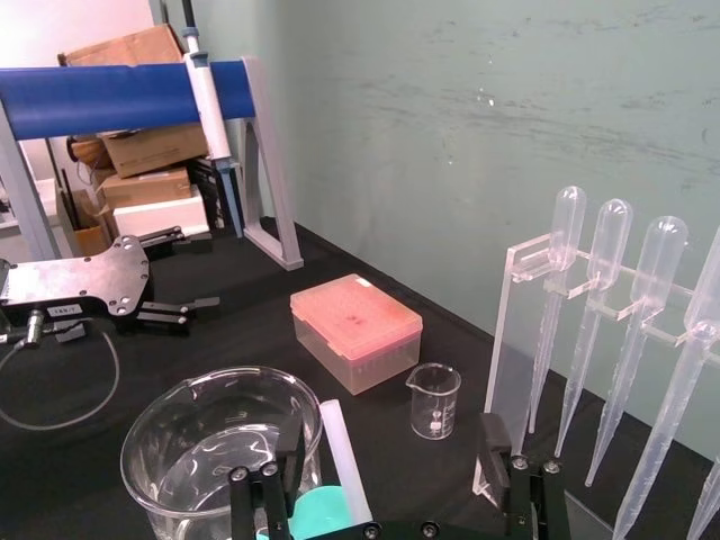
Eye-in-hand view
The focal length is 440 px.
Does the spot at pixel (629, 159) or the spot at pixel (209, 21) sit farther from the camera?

The spot at pixel (209, 21)

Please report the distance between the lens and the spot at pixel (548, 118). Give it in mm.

636 millimetres

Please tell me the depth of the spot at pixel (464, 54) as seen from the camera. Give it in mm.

723 millimetres

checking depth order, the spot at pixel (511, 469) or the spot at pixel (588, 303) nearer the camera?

The spot at pixel (511, 469)

